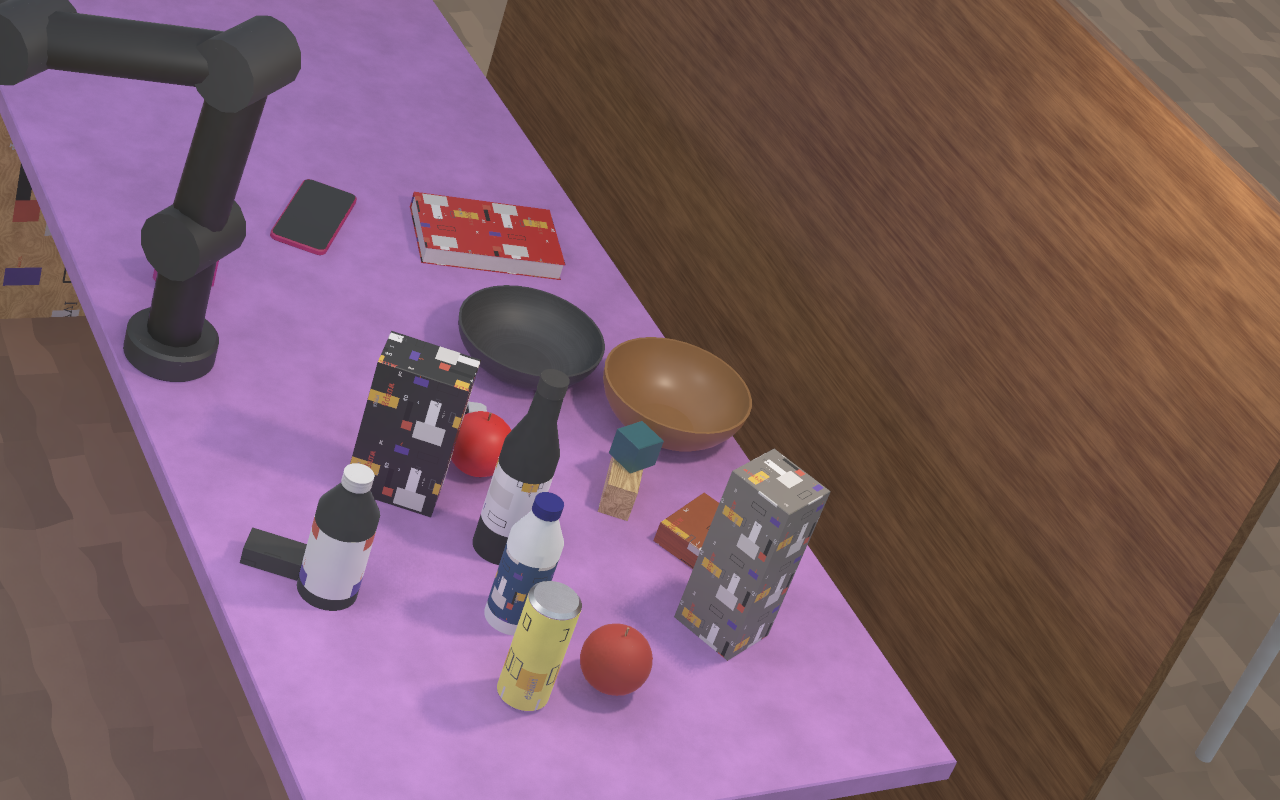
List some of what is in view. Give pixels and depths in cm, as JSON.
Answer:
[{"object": "box", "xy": [413, 420], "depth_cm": 236.4}, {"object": "bottle", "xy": [526, 561], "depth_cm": 226.6}]

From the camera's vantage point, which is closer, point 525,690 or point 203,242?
point 525,690

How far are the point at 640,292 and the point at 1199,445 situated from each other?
1.15 m

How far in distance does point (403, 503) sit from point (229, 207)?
1.188ft

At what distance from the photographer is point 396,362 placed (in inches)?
91.98

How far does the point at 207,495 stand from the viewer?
2360 mm

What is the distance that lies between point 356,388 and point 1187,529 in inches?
36.44

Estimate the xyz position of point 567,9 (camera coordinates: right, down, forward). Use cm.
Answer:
(-11.0, -59.1, 344.7)

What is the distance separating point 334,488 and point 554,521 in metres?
0.22

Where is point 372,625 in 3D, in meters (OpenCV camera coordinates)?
(-0.268, 0.226, 2.277)

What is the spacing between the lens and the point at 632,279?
332.0cm

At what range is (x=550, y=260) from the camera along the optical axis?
9.363 ft

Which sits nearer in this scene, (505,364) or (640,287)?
(505,364)

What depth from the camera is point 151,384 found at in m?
2.48

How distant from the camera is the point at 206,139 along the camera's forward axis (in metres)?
2.33

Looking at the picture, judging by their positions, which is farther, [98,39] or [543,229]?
[543,229]

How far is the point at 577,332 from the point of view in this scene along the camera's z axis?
2.74 meters

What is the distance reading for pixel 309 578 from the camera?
226.1cm
